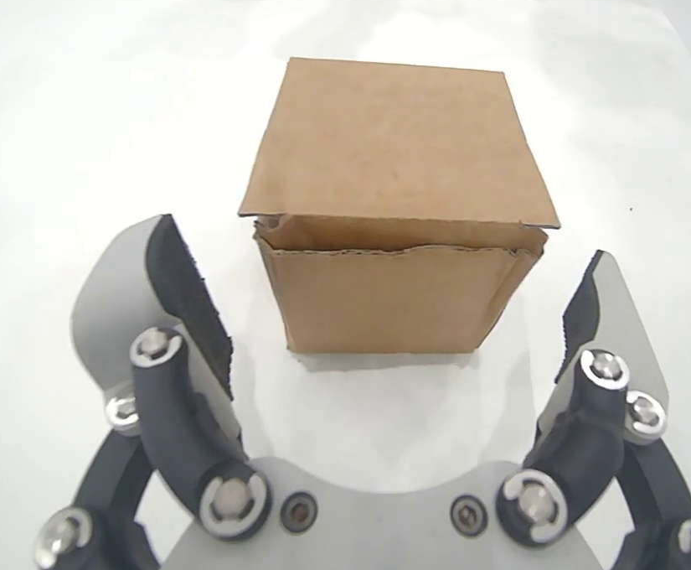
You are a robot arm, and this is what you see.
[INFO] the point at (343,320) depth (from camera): 5.6 inches.
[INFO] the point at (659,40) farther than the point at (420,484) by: 5.3 inches.
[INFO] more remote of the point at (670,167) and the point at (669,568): The point at (670,167).
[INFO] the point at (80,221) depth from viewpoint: 8.3 inches.
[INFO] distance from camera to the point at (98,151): 9.2 inches.
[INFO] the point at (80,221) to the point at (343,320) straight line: 6.2 inches.
